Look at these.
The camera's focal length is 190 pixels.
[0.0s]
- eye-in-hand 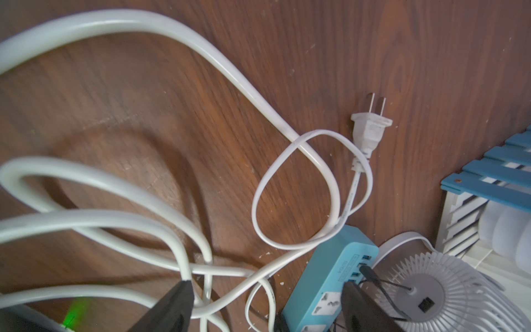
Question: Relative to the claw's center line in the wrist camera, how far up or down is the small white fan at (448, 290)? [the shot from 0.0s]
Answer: 11.2 centimetres down relative to the gripper axis.

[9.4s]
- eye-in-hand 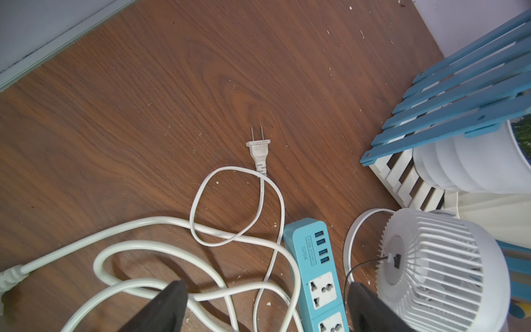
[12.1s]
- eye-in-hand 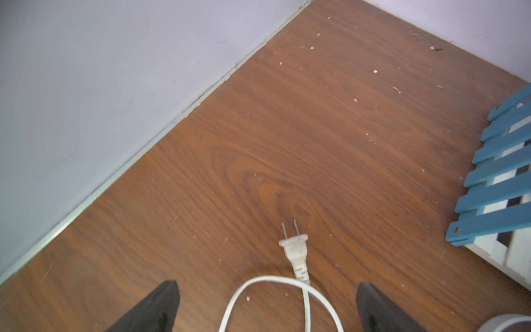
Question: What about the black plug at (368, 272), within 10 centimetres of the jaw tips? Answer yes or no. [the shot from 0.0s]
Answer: No.

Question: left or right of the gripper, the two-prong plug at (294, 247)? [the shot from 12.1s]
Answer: That's right.

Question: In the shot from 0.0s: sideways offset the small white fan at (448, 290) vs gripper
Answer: Probably 20.1 centimetres right.

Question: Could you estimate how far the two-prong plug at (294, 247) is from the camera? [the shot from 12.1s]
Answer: I'd say 19.2 centimetres.

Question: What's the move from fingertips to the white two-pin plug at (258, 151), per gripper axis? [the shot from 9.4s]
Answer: Estimate: 0.8 centimetres left, 0.3 centimetres up and 16.0 centimetres forward.

